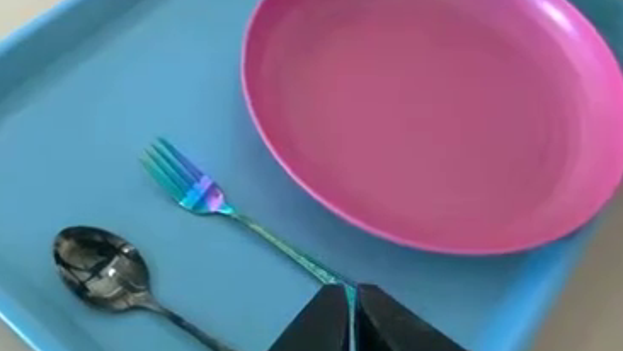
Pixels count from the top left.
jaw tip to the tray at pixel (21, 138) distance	29.3 centimetres
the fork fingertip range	23.2 centimetres
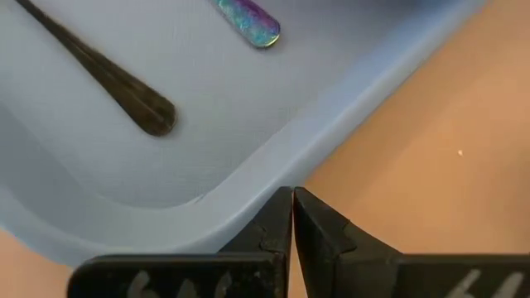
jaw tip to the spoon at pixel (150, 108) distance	8.1 centimetres
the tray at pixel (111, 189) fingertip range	8.7 centimetres
